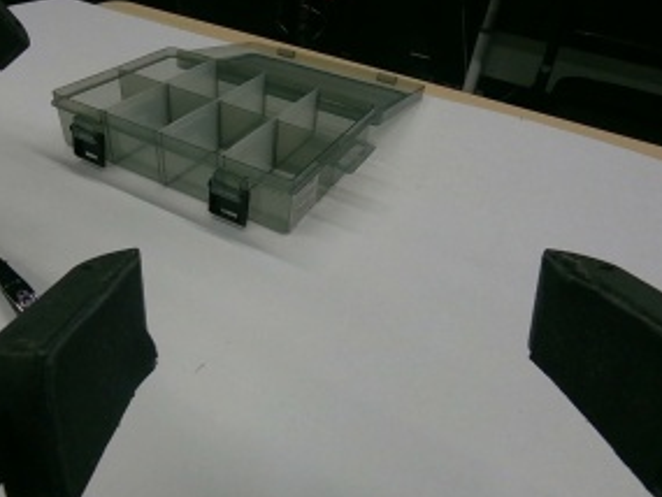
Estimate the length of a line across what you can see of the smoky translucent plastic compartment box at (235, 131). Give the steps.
Real size ≈ 22.1 cm
Opposite edges: (57, 88), (360, 161)
Apparent size = √((360 − 57)² + (161 − 88)²) = 312 px
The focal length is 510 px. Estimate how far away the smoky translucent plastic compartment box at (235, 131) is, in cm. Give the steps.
Distance from the camera = focal length × real size / apparent size = 510 × 22.1 / 312 = 36.1 cm
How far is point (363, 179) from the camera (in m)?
0.37
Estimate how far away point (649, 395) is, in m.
0.07
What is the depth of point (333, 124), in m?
0.40
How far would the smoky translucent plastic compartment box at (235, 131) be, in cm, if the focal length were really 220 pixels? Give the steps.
Distance from the camera = focal length × real size / apparent size = 220 × 22.1 / 312 = 15.6 cm
